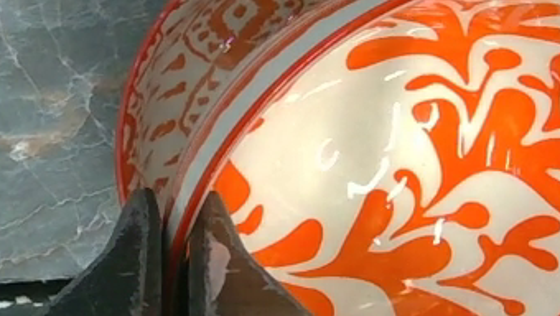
### Which object has the greater depth, pixel (84,252) or pixel (295,255)?
Pixel (84,252).

### Let me know the depth of pixel (382,78).
17.2 centimetres.

### How far off is pixel (552,46) from whoever took this picture?
15.7 centimetres.

### Work out how far pixel (303,239) is from the camera's viewpoint.
18.4 centimetres.

